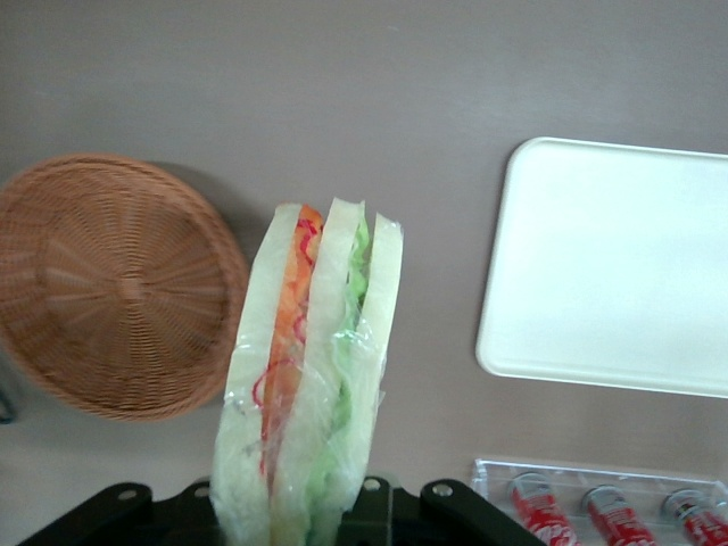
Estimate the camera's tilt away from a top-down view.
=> Approx. 15°
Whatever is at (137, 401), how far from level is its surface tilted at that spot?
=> Approx. 53°
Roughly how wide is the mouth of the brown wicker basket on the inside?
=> Approx. 27 centimetres
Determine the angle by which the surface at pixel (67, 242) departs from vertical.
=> Approx. 89°
